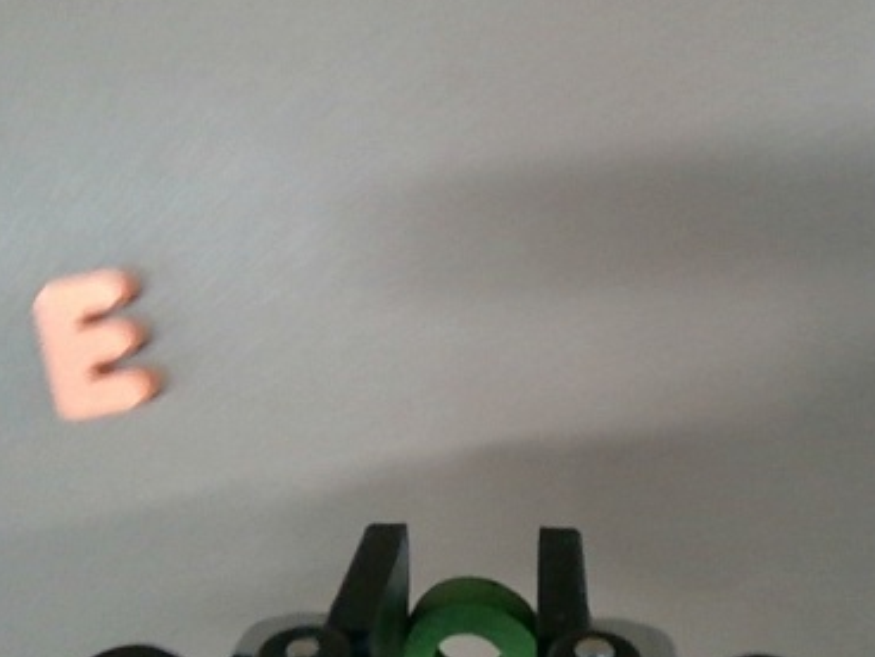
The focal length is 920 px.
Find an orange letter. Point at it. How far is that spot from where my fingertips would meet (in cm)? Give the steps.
Where the fingertips would meet: pixel (470, 608), depth: about 16.4 cm
Orange letter: pixel (84, 343), depth: about 21.0 cm
Forward = object depth - fingertip depth = 21.0 - 16.4 = 4.6 cm
Right of the fingertips: about -9.2 cm
Down from the fingertips: about -4.3 cm
Total distance = sqrt(forward^2 + right^2 + down^2) = sqrt(4.6^2 + (-9.2)^2 + (-4.3)^2) = 11.1 cm
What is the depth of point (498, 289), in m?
0.22
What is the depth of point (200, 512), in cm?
21.9
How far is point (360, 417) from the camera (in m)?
0.22
